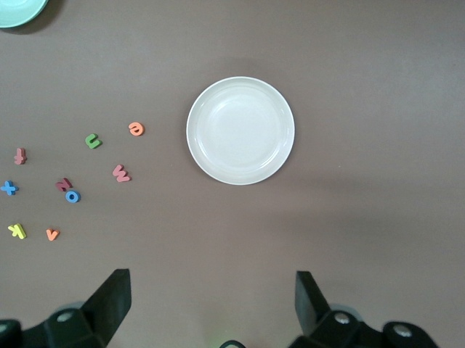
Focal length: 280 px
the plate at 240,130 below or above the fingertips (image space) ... above
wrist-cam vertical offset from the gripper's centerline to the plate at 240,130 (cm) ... up by 10
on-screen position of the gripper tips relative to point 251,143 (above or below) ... below
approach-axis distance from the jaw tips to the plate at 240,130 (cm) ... 39
